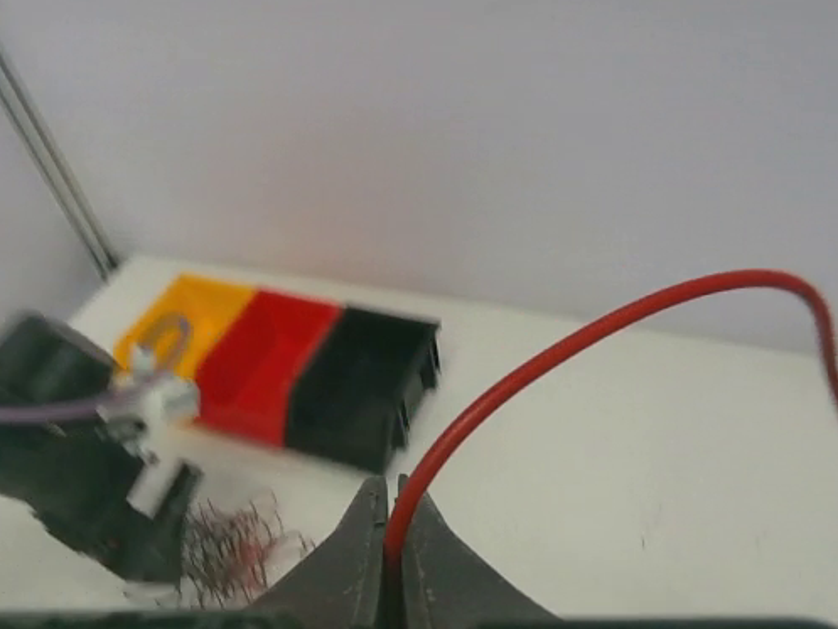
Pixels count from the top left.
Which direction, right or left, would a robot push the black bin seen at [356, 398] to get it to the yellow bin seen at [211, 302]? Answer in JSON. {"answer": "left"}
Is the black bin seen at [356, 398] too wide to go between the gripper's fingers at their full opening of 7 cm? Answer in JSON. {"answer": true}
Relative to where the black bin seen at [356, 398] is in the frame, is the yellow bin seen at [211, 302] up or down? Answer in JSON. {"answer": "up"}
